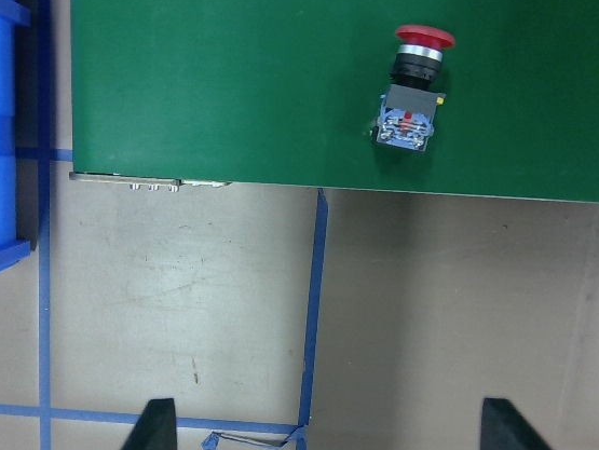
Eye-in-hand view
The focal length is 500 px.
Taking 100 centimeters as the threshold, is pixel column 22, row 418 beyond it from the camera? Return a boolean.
false
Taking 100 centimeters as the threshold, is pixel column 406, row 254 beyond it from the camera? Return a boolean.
false
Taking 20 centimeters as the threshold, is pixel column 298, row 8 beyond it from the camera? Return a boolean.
true
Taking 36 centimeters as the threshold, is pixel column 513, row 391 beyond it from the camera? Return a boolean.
true
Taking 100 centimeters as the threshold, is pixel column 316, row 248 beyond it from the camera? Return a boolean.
false
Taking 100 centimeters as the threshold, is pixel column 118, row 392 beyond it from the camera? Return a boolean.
false
